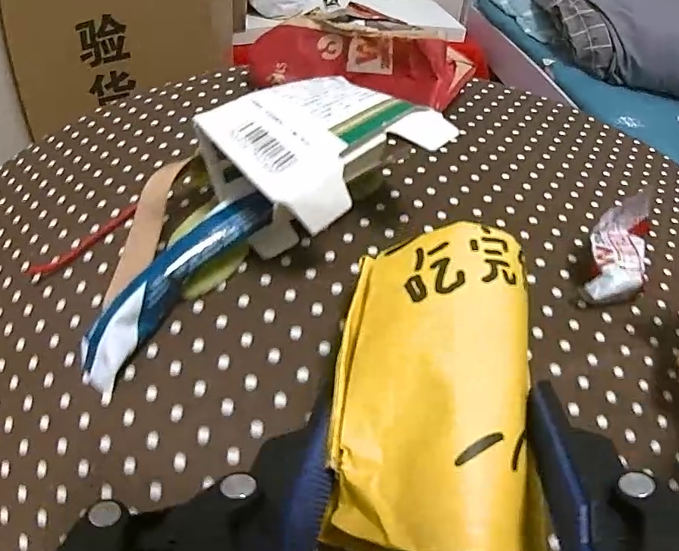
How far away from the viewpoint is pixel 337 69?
0.246 metres

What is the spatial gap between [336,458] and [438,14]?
152.7 cm

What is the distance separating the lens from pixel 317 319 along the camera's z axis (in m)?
0.165

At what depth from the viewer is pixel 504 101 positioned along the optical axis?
0.913 feet

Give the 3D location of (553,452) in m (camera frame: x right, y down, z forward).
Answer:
(0.044, 0.038, 0.085)

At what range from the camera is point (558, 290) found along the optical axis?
177 millimetres

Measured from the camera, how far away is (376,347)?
11.9 cm

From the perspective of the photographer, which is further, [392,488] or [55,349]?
[55,349]

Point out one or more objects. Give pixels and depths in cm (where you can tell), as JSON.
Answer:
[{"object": "crumpled red-and-white wrapper", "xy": [616, 258], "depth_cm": 16.6}, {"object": "yellow paper bag", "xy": [439, 399], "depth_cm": 10.2}, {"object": "dotted table", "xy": [14, 377]}, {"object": "white carton", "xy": [284, 151], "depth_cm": 15.4}, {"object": "blue-and-white wrapper", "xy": [155, 286], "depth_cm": 15.3}]

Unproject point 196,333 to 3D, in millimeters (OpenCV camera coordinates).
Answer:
(-52, 20, 160)

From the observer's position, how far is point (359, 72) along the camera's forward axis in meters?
0.242

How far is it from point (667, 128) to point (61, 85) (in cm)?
137.1

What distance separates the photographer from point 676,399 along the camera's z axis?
142 mm

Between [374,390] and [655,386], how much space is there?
11.8cm

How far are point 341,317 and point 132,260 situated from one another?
0.274ft

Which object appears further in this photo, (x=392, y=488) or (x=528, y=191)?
(x=528, y=191)

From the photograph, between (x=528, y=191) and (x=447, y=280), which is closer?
(x=447, y=280)

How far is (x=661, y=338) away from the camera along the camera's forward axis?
0.527 feet
